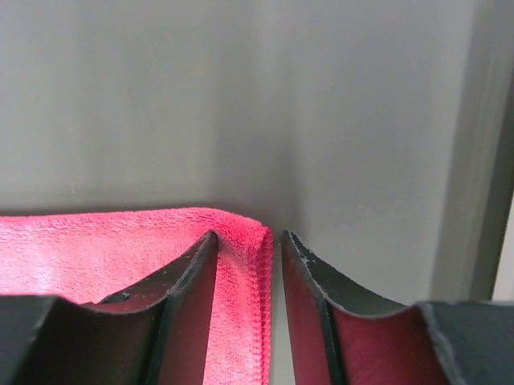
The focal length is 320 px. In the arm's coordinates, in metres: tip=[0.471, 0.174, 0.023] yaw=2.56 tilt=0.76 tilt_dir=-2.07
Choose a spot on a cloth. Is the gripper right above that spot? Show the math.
Cloth: at (79, 257)
Going straight down, the gripper lands at: (249, 237)
Gap right in the image ≈ -0.083 m
Gap up in the image ≈ -0.012 m
Image right, in the arm's axes = (cos(yaw), sin(yaw)) = (cos(2.56), sin(2.56)) = (-0.836, 0.549)
Image up, in the arm's axes = (-sin(yaw), cos(yaw)) = (-0.549, -0.836)
Move = gap right · image right + gap up · image up = -0.083 · (-0.836, 0.549) + (-0.012) · (-0.549, -0.836) = (0.076, -0.036) m
Target = tip + move = (0.471, 0.174) + (0.076, -0.036) = (0.547, 0.138) m
Distance to move = √(0.076² + (-0.036)²) = 0.084 m
Lined up (within 0.02 m)? 0.084 ≥ 0.02, so no
